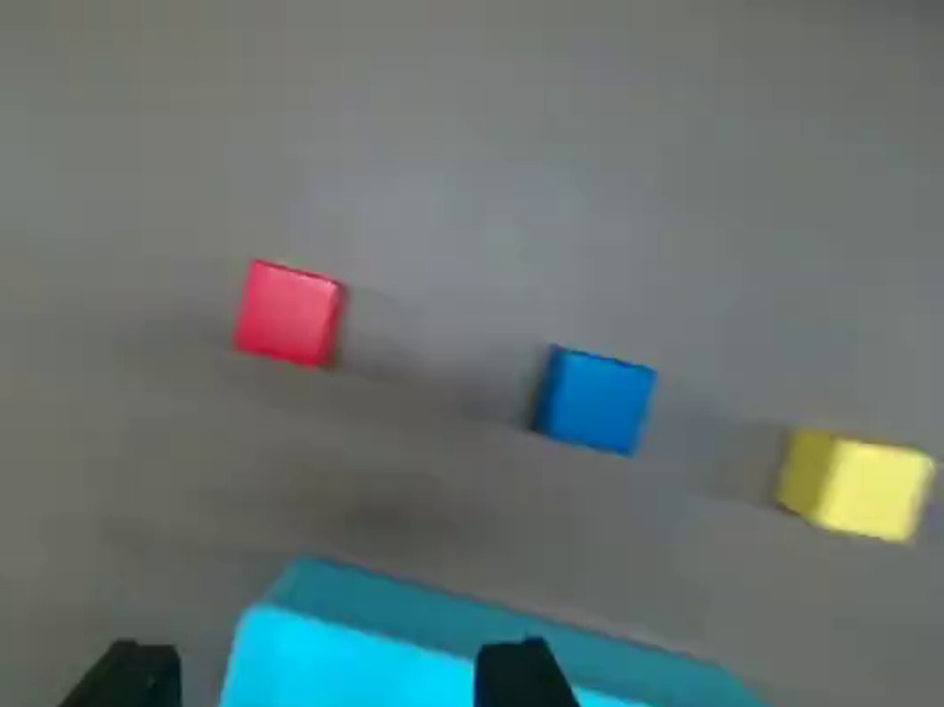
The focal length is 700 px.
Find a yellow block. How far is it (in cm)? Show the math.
Pixel: (862, 487)
Opposite edges: (846, 530), (863, 442)
Size in pixels = sqrt((863 - 846)^2 + (530 - 442)^2) = 90 px
Physical size: about 4.9 cm
Distance = focal length * physical size / size in pixels = 700 * 4.9 / 90 = 38.1 cm
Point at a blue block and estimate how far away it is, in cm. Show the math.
Pixel: (592, 394)
Opposite edges: (583, 444), (604, 357)
Size in pixels = sqrt((604 - 583)^2 + (444 - 357)^2) = 89 px
Physical size: about 4.8 cm
Distance = focal length * physical size / size in pixels = 700 * 4.8 / 89 = 37.8 cm
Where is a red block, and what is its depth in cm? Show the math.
Pixel: (289, 314)
Opposite edges: (243, 303), (337, 326)
Size in pixels = sqrt((337 - 243)^2 + (326 - 303)^2) = 97 px
Physical size: about 5.2 cm
Distance = focal length * physical size / size in pixels = 700 * 5.2 / 97 = 37.5 cm
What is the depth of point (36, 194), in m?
0.416
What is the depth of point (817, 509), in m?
0.387
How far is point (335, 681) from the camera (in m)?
0.465
